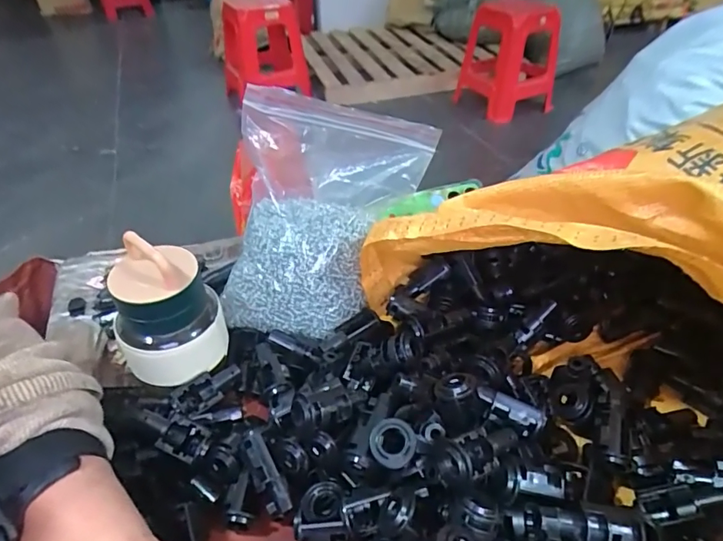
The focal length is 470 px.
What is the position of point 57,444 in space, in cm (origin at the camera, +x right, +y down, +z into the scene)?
(-15.9, 9.1, 24.7)

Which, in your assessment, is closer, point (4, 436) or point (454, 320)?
point (4, 436)

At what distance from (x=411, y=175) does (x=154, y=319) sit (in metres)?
0.235

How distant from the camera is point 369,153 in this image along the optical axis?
16.60 inches

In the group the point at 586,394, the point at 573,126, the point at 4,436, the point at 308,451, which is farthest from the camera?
the point at 573,126

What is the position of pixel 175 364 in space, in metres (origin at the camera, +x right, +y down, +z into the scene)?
(-0.137, 0.069, 0.348)

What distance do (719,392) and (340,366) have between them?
29.7 centimetres

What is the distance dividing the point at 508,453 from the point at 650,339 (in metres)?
0.224

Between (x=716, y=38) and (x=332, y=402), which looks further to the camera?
(x=716, y=38)

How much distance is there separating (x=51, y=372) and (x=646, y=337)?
0.457 metres

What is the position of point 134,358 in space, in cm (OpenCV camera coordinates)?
(-16.8, 6.5, 34.9)

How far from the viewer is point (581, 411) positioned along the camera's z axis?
33.6cm

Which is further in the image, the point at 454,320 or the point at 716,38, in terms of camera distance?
the point at 716,38

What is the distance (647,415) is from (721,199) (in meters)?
0.187

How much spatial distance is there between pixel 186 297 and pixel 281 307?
0.256ft

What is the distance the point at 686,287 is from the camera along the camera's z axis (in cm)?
42.7

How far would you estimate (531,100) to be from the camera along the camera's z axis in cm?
230.2

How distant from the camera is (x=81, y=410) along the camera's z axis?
269 mm

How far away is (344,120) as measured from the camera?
1.286ft

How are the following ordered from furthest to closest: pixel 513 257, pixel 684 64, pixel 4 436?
pixel 684 64 > pixel 513 257 > pixel 4 436

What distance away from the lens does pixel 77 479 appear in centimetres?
24.3

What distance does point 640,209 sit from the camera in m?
0.282

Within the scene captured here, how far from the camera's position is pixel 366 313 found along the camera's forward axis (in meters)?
0.404
